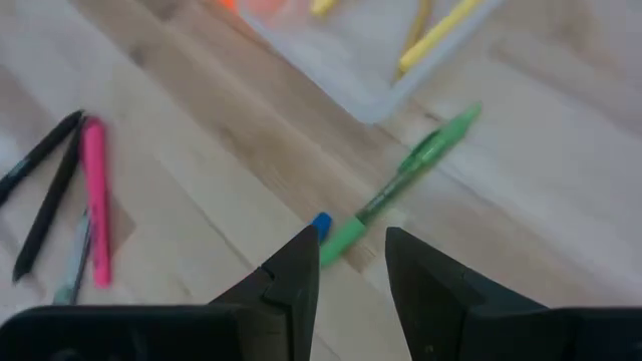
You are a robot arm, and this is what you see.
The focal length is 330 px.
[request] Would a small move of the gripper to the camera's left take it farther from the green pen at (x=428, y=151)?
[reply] yes
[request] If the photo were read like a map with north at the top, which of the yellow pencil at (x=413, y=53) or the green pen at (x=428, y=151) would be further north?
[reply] the yellow pencil
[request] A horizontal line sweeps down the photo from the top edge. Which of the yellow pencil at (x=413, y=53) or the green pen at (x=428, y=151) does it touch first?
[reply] the yellow pencil
